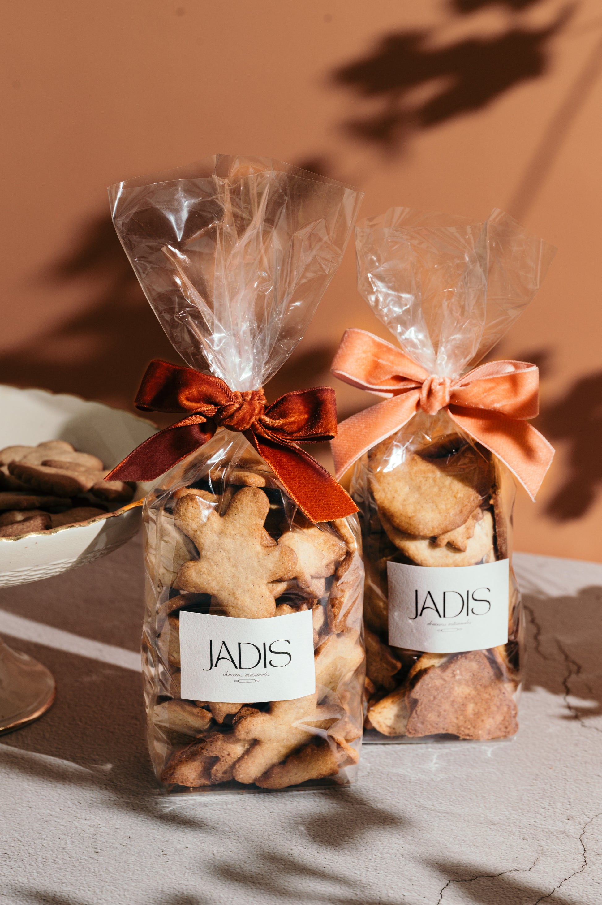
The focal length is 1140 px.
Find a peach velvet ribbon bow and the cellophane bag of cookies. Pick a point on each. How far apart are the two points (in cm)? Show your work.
Peach velvet ribbon bow: at (462, 400), depth ≈ 53.6 cm
Cellophane bag of cookies: at (245, 486), depth ≈ 49.7 cm
Difference across the image ≈ 10.7 cm
Depth difference = 53.6 − 49.7 = 3.9 cm
Straight-line distance = √(difference across the image² + depth difference²) = √(10.7² + 3.9²) = 11.4 cm
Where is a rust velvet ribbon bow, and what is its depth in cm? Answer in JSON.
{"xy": [246, 420], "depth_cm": 49.8}
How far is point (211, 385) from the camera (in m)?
0.50
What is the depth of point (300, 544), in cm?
49.0
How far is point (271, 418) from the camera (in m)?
0.51
